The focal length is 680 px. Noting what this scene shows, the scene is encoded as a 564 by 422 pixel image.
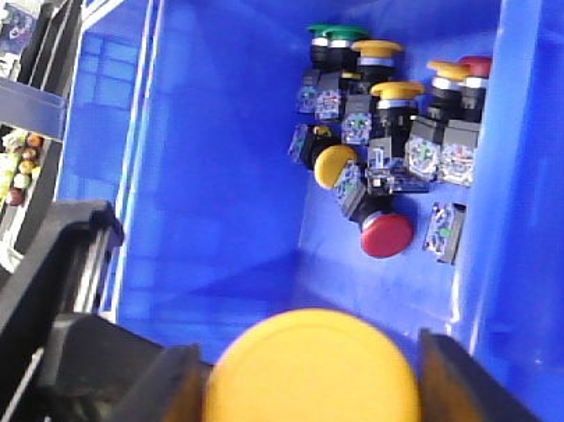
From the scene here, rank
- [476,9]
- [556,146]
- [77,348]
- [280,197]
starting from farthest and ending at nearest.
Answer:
[280,197], [476,9], [556,146], [77,348]

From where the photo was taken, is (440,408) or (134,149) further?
(134,149)

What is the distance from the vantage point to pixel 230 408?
10.6 centimetres

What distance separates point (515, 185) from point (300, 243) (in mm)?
439

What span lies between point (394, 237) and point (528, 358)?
0.932 feet

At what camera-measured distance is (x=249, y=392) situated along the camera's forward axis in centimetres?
10.7

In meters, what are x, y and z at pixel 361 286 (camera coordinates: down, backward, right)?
(0.058, -0.531, 0.062)

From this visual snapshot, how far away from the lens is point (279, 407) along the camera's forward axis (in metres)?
0.106

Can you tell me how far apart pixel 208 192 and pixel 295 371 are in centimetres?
48.8

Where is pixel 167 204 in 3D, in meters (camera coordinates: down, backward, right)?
(-0.006, -0.578, -0.096)

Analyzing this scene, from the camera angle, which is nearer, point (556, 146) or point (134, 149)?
point (556, 146)

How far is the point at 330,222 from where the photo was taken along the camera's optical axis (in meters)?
0.580

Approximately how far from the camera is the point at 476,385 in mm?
93

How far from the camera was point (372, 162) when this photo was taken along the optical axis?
47.9 cm

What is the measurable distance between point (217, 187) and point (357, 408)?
495 mm

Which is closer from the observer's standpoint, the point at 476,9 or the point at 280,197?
the point at 476,9

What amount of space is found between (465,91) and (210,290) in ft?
0.979

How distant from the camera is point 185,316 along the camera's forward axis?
0.597m

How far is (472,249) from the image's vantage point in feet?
0.651

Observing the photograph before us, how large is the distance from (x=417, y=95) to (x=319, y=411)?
0.382 meters

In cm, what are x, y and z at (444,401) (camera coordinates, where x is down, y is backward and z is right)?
(2.7, -9.7, 2.3)

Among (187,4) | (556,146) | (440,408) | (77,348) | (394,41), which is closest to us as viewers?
(440,408)

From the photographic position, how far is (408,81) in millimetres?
495
